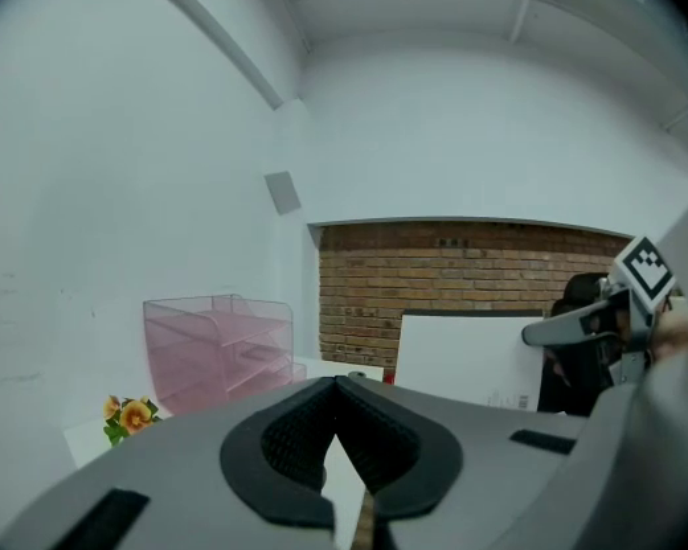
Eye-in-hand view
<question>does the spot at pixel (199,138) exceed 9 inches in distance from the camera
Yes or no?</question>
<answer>Yes</answer>
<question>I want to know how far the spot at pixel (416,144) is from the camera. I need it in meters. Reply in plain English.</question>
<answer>The spot at pixel (416,144) is at a depth of 0.917 meters.</answer>
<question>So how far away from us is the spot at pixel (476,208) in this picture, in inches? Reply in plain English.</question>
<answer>Looking through the camera, the spot at pixel (476,208) is about 33.7 inches away.</answer>
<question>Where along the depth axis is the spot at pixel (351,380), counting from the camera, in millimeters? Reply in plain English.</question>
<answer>The distance between the lens and the spot at pixel (351,380) is 98 millimeters.</answer>
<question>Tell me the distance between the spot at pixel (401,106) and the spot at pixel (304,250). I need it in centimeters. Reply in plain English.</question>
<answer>From the spot at pixel (401,106) to the spot at pixel (304,250) it is 99.0 centimeters.</answer>
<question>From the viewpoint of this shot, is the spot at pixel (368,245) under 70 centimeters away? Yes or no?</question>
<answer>No</answer>
